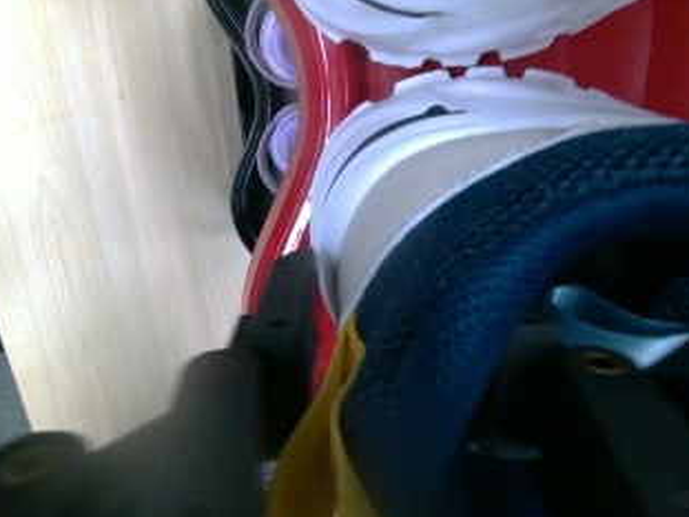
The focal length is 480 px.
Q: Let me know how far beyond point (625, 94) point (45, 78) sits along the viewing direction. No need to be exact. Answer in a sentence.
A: Point (45, 78) is 27 cm farther back.
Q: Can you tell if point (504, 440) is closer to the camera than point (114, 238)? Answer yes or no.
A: yes
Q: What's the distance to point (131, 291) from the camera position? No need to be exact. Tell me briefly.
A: Looks like 46 cm.
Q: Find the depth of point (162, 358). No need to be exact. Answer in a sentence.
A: It's roughly 48 cm from the lens.
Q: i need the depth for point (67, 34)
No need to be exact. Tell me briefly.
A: Around 38 cm.
